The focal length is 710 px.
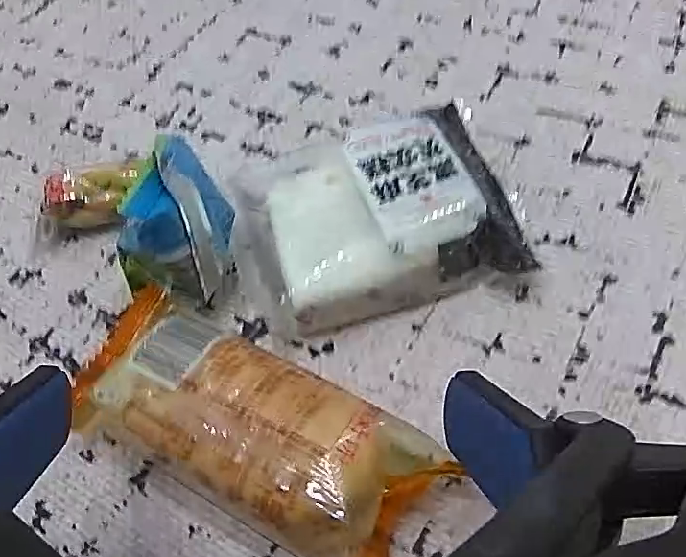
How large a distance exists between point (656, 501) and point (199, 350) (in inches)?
4.64

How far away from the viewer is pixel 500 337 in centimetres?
18.9

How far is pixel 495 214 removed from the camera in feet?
0.62

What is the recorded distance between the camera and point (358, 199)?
19.8 cm

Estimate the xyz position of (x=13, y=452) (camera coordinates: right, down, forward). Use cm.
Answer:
(-5.0, 2.8, 10.1)

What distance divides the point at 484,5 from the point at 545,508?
0.26 m

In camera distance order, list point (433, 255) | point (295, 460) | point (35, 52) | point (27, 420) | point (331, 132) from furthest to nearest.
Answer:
point (35, 52)
point (331, 132)
point (433, 255)
point (295, 460)
point (27, 420)

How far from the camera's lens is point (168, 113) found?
26.4 centimetres

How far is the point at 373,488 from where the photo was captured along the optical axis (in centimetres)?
15.2

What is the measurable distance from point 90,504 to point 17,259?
101mm

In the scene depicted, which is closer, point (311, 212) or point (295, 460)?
point (295, 460)

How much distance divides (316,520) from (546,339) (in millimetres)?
78

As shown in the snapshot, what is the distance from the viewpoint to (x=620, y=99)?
23.8 centimetres

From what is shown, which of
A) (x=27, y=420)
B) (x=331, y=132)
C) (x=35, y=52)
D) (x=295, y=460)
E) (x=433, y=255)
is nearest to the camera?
(x=27, y=420)

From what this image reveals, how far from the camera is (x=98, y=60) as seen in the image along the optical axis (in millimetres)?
293

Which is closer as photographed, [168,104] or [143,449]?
[143,449]

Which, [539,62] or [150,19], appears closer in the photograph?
[539,62]

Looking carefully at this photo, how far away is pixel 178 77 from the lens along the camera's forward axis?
0.28 m

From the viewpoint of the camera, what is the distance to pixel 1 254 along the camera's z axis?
23.7cm

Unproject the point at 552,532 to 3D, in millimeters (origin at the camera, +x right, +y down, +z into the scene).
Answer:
(23, 27, 71)

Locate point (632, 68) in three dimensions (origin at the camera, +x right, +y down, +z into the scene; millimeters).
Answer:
(111, -76, 246)

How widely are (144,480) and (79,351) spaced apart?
2.05 inches
